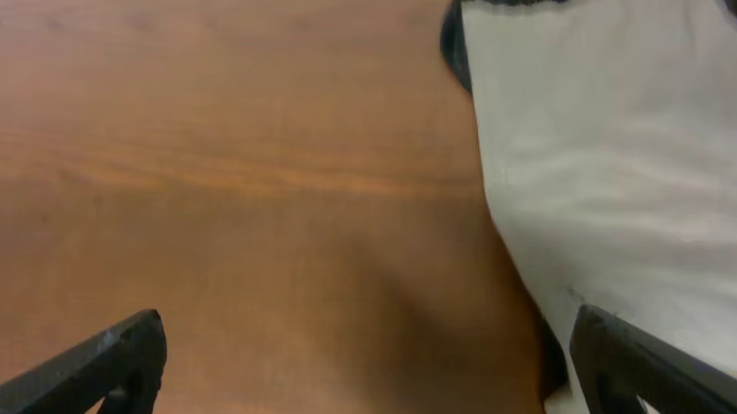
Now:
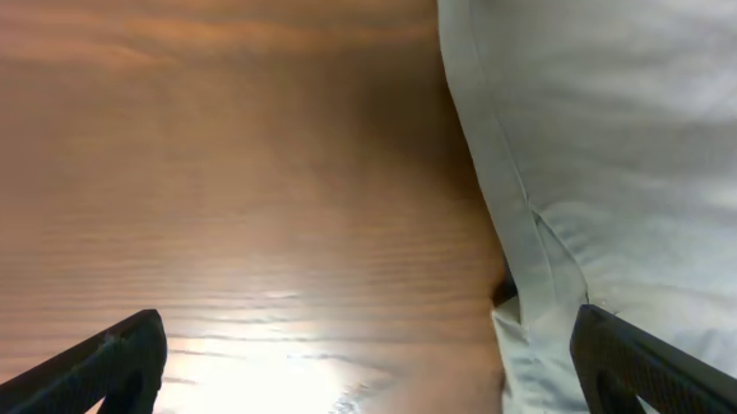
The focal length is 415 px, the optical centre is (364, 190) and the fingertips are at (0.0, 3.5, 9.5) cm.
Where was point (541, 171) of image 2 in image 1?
[563, 267]
